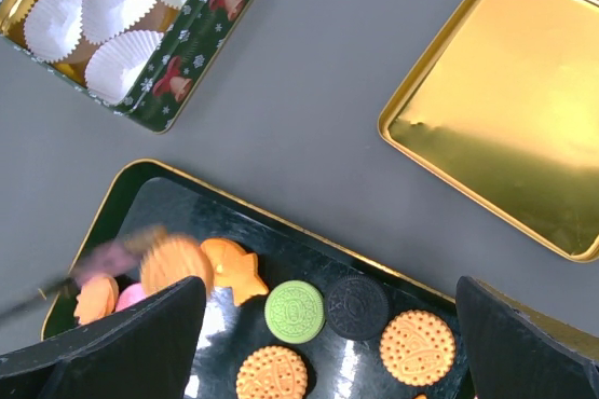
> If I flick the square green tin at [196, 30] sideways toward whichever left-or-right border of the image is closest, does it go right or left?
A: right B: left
B
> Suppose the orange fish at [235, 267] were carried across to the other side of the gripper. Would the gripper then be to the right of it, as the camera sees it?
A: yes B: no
B
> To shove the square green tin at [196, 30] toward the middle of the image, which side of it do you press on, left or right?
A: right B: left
B
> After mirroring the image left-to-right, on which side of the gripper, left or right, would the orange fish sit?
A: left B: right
B
